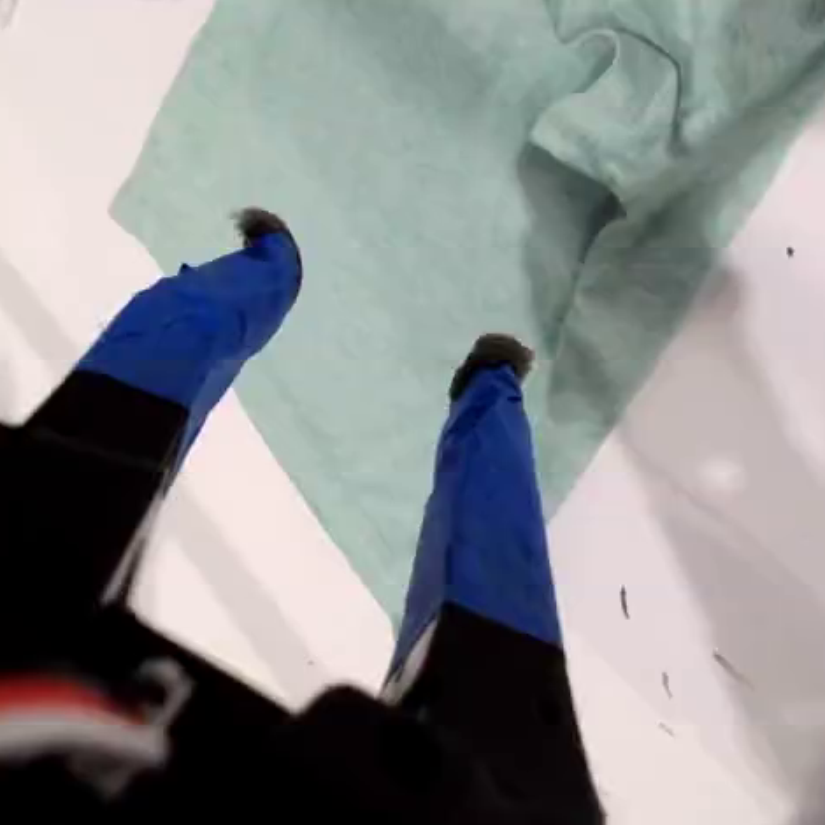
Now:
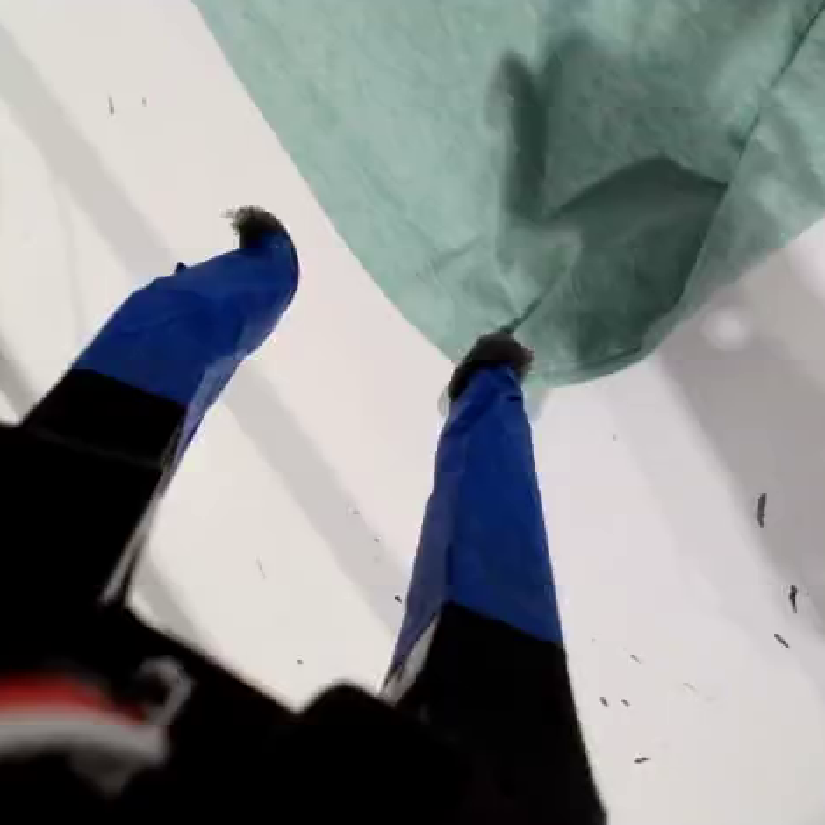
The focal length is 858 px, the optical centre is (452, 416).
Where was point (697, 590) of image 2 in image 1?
[583, 680]
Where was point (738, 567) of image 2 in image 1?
[610, 653]
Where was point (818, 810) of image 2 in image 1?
out of view
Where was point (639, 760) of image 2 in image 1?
out of view
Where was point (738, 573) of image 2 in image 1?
[610, 658]
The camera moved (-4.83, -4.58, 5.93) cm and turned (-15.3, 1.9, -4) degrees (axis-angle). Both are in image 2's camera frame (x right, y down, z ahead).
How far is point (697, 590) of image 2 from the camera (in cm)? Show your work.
In image 1: (583, 680)
Lens distortion: small
Without the rotation = (583, 680) rotated by (15.3, -1.9, 4) degrees = (539, 450)
Shift in x = 539 − 697 = -158 px
Pixels from centre = 539 − 452 = 87 px
Depth = (focal length × move right − pixels from centre × move ahead) ÷ shift = (858 × (-4.83) − 87 × 5.93) ÷ (-158) = (-4144.14 − 515.91) ÷ (-158) = -4660.05 ÷ (-158) = 29.5 cm
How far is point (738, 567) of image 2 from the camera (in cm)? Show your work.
In image 1: (610, 653)
Lens distortion: small
Without the rotation = (610, 653) rotated by (15.3, -1.9, 4) degrees = (567, 427)
Shift in x = 567 − 738 = -171 px
Pixels from centre = 567 − 452 = 115 px
Depth = (focal length × move right − pixels from centre × move ahead) ÷ shift = (858 × (-4.83) − 115 × 5.93) ÷ (-171) = (-4144.14 − 681.95) ÷ (-171) = -4826.09 ÷ (-171) = 28.2 cm
